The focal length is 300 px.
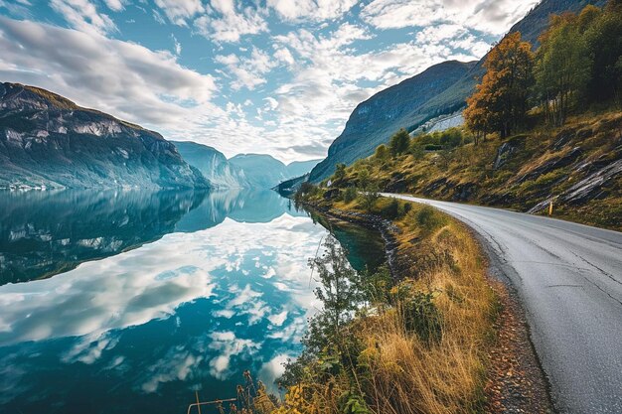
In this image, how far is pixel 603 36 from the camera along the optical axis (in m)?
39.8

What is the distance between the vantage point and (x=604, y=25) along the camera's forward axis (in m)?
39.9

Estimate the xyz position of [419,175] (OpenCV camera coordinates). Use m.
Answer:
(24.59, -7.19, 68.56)

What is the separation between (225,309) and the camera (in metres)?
21.1

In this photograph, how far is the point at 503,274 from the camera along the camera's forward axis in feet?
37.0

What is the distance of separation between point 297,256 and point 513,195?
24.8 m

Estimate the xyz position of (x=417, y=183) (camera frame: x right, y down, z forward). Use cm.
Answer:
(2319, -518, 6588)

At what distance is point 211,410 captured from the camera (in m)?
11.6

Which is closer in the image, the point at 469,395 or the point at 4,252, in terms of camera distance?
the point at 469,395

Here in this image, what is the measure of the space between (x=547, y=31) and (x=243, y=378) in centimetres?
7121

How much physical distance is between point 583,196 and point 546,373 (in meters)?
24.9

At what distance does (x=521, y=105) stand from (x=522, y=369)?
5285 centimetres

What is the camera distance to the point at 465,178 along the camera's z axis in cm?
4619

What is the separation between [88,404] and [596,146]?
133 feet

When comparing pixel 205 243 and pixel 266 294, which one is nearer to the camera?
pixel 266 294

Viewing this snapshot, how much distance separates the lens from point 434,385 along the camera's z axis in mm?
4863

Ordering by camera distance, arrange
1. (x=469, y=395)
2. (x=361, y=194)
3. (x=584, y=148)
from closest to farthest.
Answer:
(x=469, y=395)
(x=584, y=148)
(x=361, y=194)

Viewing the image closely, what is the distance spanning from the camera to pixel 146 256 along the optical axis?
123ft

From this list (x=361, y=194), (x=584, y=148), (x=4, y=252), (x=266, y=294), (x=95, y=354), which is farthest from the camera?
(x=361, y=194)

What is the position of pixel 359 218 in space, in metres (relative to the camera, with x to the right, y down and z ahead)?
(8.45, 2.09, 53.19)

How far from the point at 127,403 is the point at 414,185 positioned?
63806mm

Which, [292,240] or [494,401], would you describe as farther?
[292,240]

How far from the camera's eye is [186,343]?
54.2 feet
